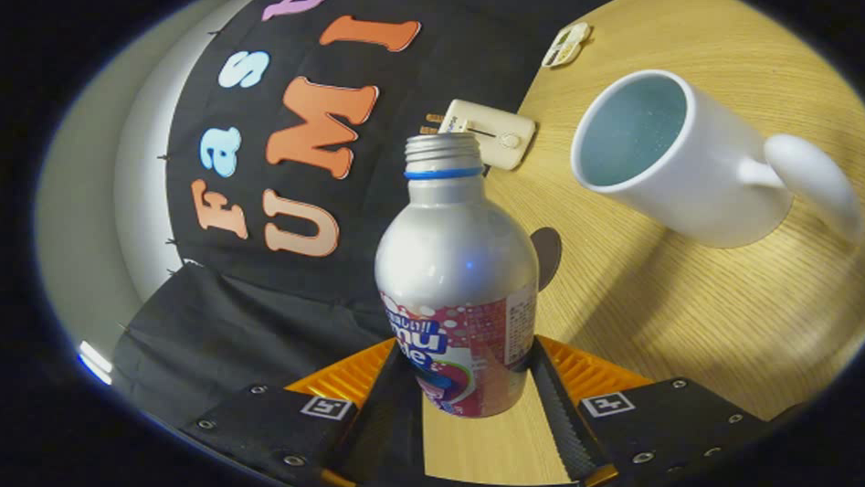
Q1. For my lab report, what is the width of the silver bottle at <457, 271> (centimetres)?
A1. 6.1 cm

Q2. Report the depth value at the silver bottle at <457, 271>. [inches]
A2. 3.9 in

